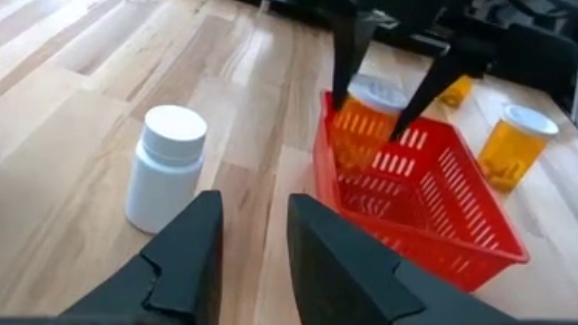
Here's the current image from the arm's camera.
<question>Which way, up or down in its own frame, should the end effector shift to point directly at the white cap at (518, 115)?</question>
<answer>down</answer>
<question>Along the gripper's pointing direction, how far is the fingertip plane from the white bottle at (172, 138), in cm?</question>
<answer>15.2</answer>
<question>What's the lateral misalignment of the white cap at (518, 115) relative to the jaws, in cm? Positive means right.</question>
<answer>+24.8</answer>
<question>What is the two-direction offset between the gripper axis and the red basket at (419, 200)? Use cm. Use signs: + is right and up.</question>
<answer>+14.8, -12.6</answer>
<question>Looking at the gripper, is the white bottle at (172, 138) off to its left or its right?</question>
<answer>left</answer>
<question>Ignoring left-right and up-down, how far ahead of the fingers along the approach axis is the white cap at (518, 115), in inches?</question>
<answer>12.2</answer>
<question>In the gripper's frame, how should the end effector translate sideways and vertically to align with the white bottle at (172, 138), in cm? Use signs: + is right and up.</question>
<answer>-3.3, -3.8</answer>
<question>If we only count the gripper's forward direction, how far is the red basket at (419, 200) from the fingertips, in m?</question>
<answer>0.252</answer>
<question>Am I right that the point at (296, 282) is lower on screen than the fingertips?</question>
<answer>yes</answer>
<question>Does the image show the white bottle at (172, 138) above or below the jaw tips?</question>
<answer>above</answer>
